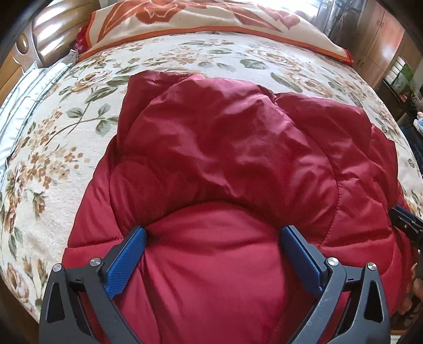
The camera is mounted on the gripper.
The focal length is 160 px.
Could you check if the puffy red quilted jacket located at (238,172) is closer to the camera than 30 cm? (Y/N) Y
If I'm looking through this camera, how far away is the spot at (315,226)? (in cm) 10.1
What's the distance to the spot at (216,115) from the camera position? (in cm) 11.0
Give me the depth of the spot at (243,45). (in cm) 40.5
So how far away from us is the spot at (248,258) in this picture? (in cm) 9.1
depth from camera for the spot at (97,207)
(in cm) 9.9
